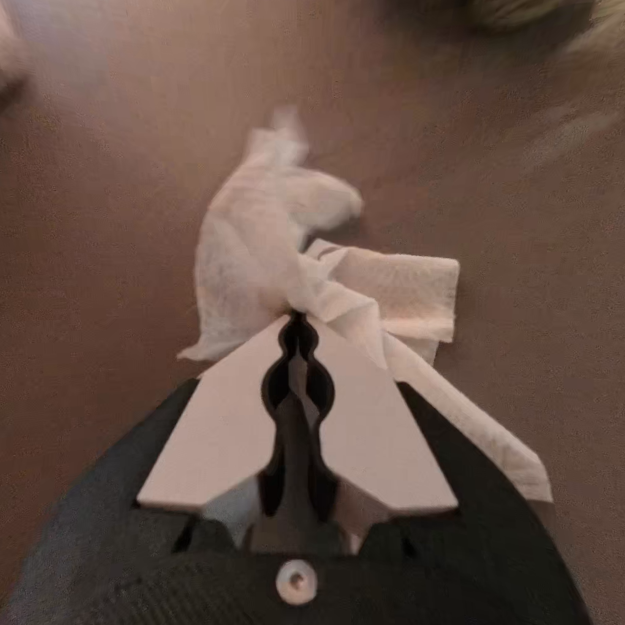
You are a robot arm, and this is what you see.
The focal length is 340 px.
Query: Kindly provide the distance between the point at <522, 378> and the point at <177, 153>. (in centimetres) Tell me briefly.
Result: ~19.4 centimeters
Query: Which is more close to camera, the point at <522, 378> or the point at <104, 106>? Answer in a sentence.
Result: It's the point at <522, 378>.
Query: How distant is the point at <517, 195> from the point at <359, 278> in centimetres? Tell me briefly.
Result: ~7.7 centimeters
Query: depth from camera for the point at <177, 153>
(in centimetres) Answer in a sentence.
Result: The point at <177, 153> sits about 18.2 centimeters away.
